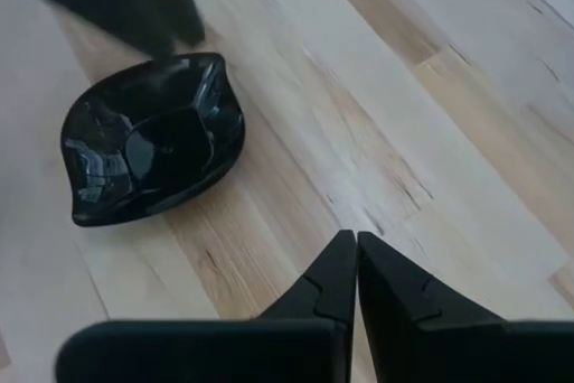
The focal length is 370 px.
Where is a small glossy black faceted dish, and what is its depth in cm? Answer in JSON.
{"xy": [153, 136], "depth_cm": 18.0}
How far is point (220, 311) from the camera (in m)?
0.174
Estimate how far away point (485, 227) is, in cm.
20.3
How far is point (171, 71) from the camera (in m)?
0.189
